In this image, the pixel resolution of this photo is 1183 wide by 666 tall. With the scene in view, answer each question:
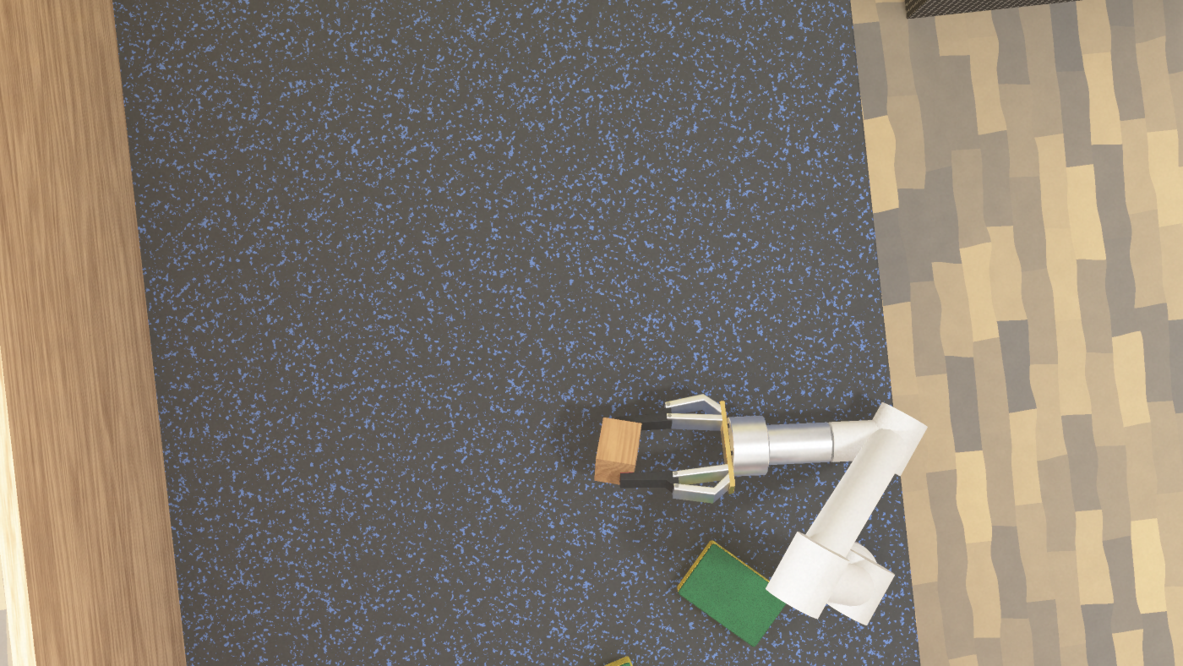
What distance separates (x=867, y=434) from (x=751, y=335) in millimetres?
187

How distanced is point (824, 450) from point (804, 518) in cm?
12.8

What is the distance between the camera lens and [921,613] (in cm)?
250.7

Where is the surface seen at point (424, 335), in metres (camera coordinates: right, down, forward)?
(-0.196, 0.003, 1.881)

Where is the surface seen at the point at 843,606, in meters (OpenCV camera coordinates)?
(0.275, 0.298, 1.748)

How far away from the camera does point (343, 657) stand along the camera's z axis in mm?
1884

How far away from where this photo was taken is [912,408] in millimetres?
2503

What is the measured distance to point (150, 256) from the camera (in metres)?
1.88

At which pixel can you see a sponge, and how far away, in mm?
[731,593], 1853 mm

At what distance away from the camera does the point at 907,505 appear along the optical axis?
2.50 meters

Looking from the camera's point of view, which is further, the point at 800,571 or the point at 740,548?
the point at 740,548

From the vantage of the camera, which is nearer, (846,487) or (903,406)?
(846,487)

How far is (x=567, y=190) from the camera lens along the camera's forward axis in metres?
1.88

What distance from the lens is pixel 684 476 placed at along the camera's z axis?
1.77 m

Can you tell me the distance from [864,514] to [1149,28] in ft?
4.01

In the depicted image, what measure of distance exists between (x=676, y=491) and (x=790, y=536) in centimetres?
19.5

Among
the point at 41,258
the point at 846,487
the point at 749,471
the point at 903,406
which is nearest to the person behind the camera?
the point at 41,258

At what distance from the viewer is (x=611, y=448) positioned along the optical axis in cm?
177.1
